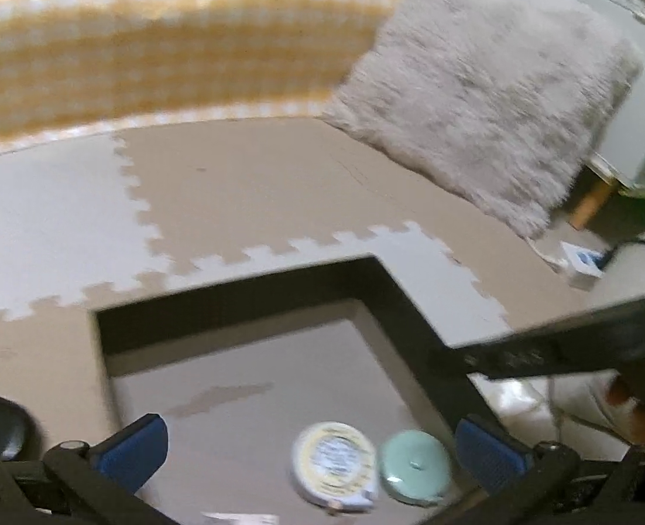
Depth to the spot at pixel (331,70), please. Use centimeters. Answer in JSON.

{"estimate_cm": 62.6}

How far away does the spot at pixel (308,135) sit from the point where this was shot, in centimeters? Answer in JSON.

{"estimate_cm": 61.3}

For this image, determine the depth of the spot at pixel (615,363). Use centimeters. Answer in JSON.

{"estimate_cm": 13.7}

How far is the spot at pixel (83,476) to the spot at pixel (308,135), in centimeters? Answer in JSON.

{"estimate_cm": 58.7}

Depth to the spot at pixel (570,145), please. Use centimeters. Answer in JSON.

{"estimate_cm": 50.9}

